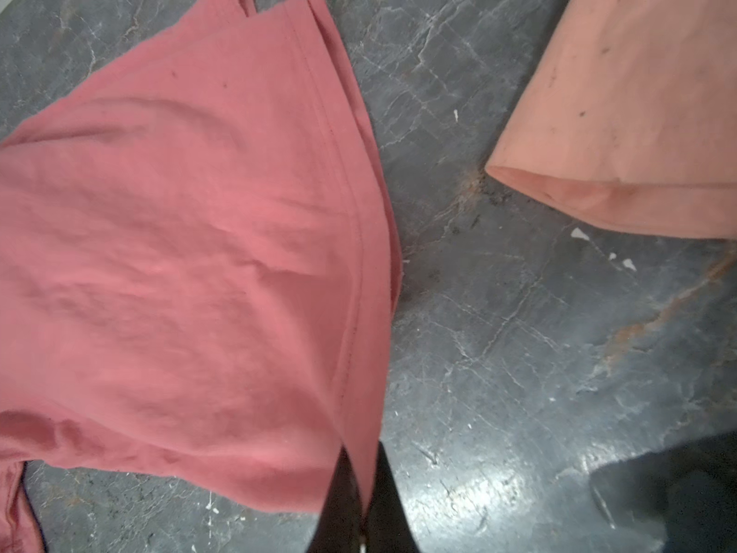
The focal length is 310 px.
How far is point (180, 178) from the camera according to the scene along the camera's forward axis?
19.8 centimetres

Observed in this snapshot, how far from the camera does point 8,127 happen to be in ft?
0.898

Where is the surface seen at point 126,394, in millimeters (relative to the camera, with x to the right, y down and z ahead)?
(-158, 72, 199)

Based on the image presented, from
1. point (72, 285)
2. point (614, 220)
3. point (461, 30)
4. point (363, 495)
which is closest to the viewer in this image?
point (363, 495)

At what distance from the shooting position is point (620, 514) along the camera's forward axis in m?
0.145

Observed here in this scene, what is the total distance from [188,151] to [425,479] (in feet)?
0.762

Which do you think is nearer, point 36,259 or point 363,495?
point 363,495

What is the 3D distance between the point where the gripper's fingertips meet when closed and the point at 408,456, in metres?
0.092

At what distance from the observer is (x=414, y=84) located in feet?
0.578

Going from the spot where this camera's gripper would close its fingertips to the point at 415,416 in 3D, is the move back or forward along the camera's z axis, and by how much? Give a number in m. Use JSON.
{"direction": "forward", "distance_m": 0.077}

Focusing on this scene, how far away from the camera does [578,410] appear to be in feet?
0.494

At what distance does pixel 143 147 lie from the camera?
0.205 metres

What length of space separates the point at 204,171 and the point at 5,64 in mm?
270

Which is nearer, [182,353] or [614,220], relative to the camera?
[614,220]

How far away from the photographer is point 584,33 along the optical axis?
0.141m

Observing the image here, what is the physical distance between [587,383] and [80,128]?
36.2 centimetres

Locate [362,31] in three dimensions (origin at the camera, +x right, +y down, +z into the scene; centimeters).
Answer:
(-0.4, -13.8, 18.5)

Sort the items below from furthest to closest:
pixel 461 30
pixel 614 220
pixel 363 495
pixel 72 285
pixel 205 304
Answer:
pixel 72 285
pixel 205 304
pixel 461 30
pixel 614 220
pixel 363 495

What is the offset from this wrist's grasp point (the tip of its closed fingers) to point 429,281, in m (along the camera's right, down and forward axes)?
(0.036, -0.048, 0.077)

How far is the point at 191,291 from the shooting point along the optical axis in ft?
0.639

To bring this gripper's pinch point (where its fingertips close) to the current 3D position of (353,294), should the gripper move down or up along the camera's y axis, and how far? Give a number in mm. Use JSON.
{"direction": "up", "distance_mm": 41}

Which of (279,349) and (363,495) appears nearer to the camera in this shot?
(363,495)

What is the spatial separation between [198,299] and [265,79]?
0.439 feet

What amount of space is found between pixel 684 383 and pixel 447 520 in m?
0.129

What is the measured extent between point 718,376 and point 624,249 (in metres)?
0.062

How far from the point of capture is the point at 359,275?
169 millimetres

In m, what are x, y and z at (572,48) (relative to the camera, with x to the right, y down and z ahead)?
(0.093, -0.098, 0.143)
